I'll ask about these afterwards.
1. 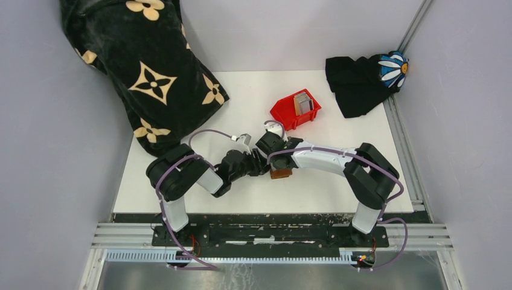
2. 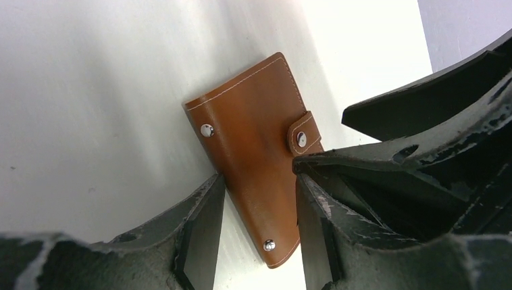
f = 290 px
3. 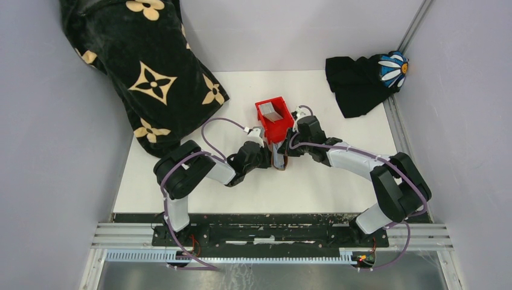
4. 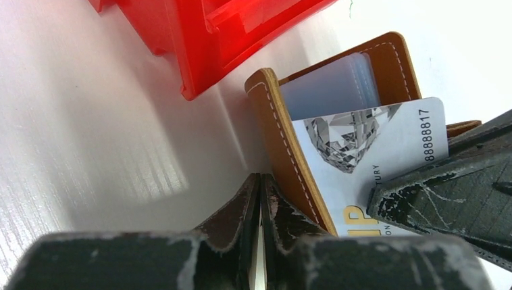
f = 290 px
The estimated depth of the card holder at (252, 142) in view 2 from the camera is 16 cm.
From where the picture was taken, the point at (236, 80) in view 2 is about 15 cm away.
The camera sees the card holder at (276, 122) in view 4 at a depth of 10 cm.
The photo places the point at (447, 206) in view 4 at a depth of 9 cm.
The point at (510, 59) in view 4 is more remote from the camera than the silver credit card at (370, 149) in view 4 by 27 cm.
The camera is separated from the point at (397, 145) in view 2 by 10 cm.
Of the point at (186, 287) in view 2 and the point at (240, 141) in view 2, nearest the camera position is the point at (186, 287) in view 2.
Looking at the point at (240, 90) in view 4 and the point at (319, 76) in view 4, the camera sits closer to the point at (319, 76) in view 4.
